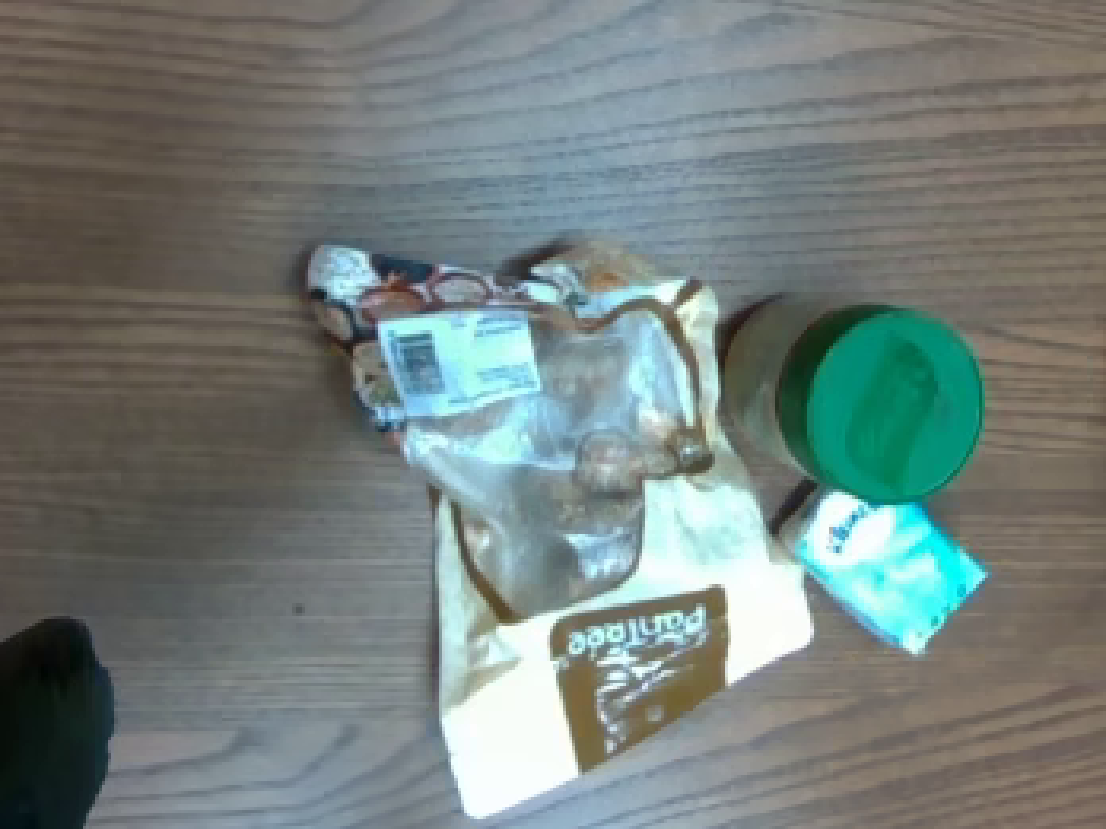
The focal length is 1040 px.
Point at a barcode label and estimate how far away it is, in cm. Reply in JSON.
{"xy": [462, 363], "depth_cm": 34.7}
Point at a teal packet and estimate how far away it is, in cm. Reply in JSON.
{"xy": [894, 570], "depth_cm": 40.8}
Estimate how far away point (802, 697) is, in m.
0.437
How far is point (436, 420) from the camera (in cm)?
36.1
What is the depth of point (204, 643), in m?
0.376
